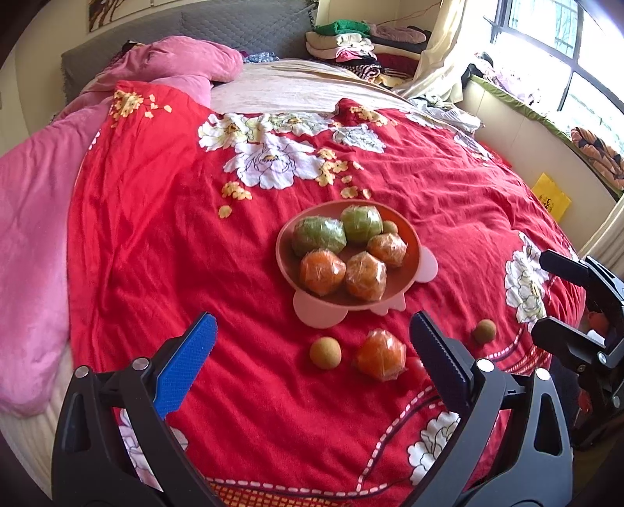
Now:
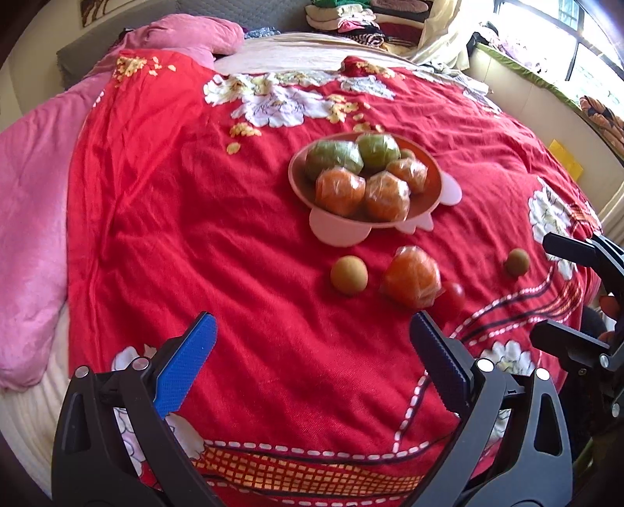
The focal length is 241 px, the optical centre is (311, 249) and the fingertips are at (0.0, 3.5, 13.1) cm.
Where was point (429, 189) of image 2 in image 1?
[406, 264]
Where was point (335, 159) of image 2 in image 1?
[320, 240]
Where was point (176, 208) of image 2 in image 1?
[171, 273]
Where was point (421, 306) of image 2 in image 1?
[386, 381]
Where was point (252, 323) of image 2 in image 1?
[244, 392]
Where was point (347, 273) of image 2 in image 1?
[324, 353]
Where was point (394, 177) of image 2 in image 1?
[374, 258]
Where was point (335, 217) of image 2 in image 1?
[316, 299]
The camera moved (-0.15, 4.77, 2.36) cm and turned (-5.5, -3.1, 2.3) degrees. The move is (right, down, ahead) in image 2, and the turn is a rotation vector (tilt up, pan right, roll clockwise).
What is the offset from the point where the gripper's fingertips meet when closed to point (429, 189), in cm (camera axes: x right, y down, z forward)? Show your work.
Same point in image 1: (406, 264)
Lens distortion: too large to triangulate
Depth ≈ 21.0 cm
Right of the camera ≈ 11.5 cm
Down from the camera ≈ -5.9 cm
From the fingertips = (right, down, depth) - fingertips = (11.5, -5.9, 21.0) - (0.0, 3.5, 13.1) = (11.5, -9.4, 7.9) cm
Between the fingers? no
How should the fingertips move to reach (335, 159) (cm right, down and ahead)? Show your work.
Same point in image 1: (320, 240)
Lens distortion: too large to triangulate
Depth ≈ 19.9 cm
Right of the camera ≈ 2.1 cm
Down from the camera ≈ -7.9 cm
From the fingertips = (right, down, depth) - fingertips = (2.1, -7.9, 19.9) - (0.0, 3.5, 13.1) = (2.1, -11.4, 6.8) cm
Between the fingers? no
